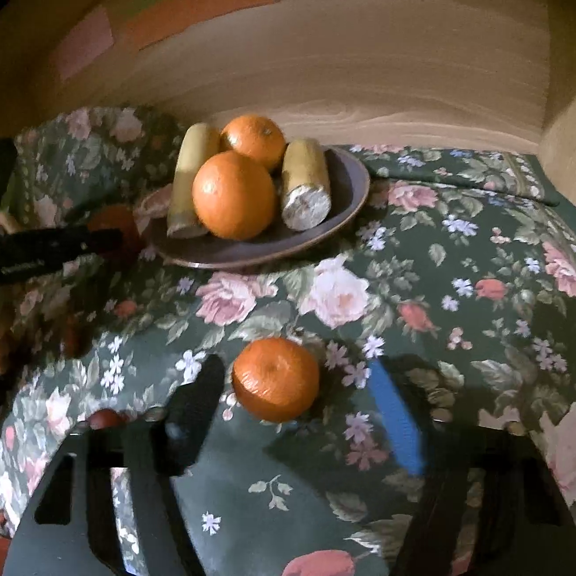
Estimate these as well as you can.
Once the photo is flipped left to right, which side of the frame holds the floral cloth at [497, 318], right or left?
left
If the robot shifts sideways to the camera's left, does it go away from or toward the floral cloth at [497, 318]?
away from
